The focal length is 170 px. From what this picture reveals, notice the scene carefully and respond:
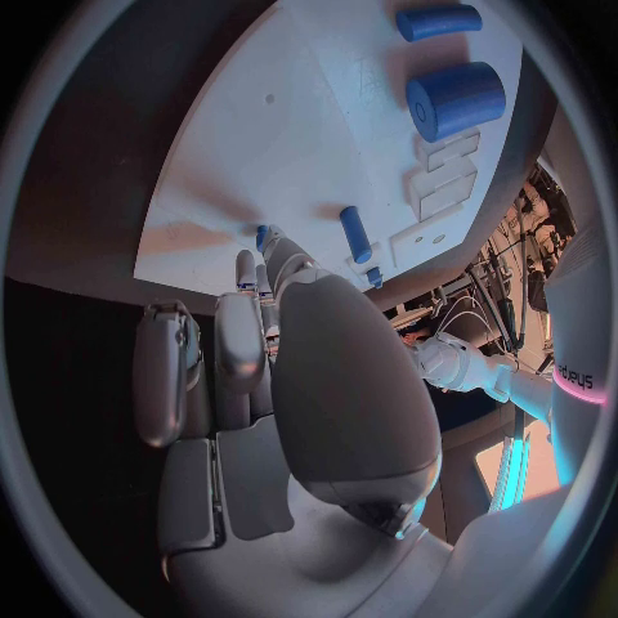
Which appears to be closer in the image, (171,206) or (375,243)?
(171,206)

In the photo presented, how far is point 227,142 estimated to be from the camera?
0.076 metres

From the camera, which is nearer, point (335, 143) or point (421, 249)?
point (335, 143)

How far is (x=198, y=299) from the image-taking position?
0.726 feet

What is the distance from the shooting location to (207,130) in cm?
6.6

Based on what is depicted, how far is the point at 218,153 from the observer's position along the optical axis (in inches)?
3.14

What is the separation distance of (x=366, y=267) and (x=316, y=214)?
139mm

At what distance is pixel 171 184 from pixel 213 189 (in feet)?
0.094

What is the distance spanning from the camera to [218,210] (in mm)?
114

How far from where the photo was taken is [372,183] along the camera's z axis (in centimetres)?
12.6

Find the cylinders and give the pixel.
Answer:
(453,99)

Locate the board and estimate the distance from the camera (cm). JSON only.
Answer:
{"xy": [283, 142], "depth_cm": 8.6}

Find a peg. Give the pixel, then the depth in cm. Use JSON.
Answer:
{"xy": [354, 234], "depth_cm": 12.7}

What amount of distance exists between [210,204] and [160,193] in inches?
1.47

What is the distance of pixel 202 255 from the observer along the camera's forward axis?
0.151 metres

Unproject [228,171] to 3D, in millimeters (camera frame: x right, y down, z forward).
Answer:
(-48, -70, 92)

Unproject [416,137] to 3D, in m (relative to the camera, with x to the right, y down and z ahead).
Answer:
(0.084, -0.102, 0.089)

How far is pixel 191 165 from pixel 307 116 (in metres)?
0.072

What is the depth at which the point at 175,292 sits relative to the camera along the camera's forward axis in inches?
7.16

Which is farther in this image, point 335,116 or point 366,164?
point 366,164
